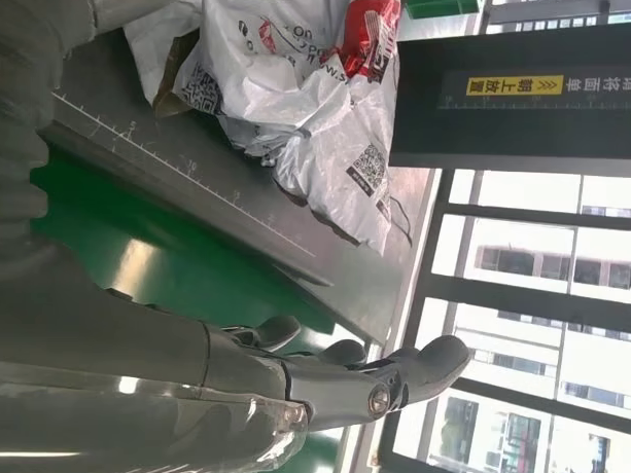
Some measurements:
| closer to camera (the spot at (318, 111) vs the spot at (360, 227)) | The spot at (318, 111) |
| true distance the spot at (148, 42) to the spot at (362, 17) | 4.4in |
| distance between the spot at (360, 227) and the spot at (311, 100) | 5.7in |
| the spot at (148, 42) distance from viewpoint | 9.3in |
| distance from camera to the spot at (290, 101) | 8.5in |
